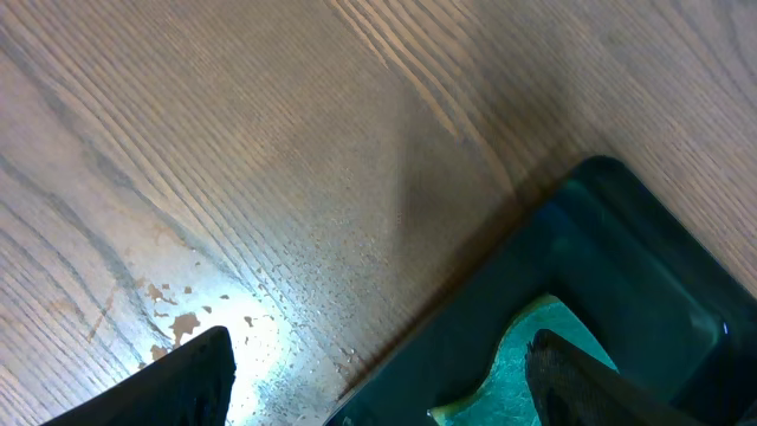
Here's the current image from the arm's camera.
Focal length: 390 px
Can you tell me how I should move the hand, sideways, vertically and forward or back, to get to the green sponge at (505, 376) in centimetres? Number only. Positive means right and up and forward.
8.2, -13.3, 10.7

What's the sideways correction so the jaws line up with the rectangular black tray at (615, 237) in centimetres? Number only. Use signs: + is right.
17.5

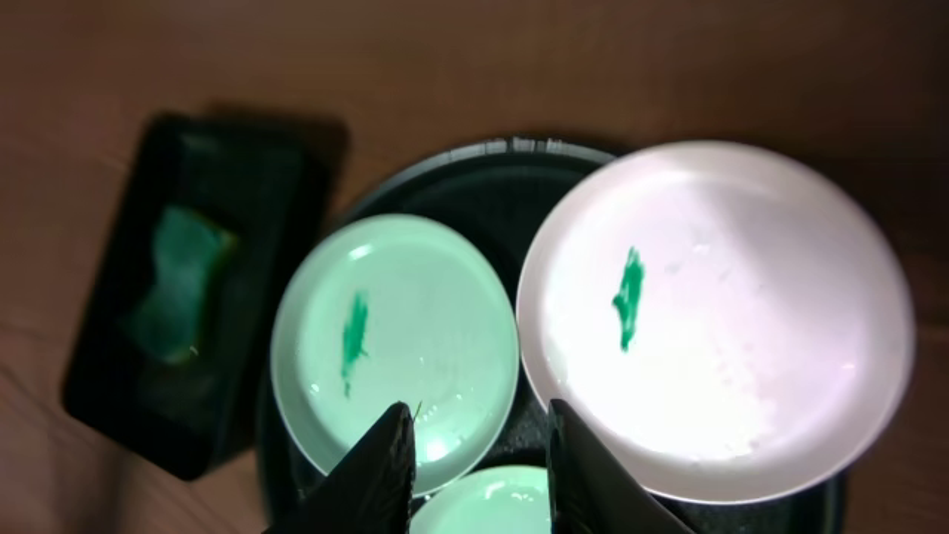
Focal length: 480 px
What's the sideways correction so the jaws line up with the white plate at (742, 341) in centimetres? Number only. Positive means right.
14.4

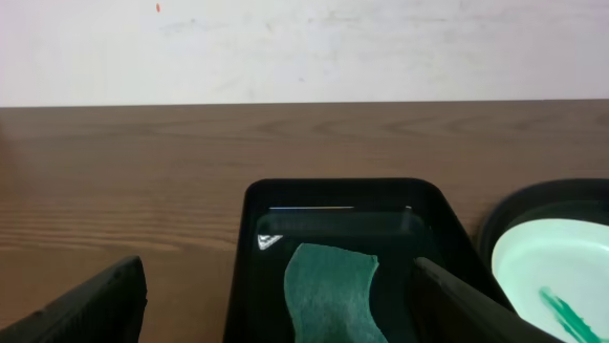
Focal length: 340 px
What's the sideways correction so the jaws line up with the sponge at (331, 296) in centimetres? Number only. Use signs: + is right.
4.0

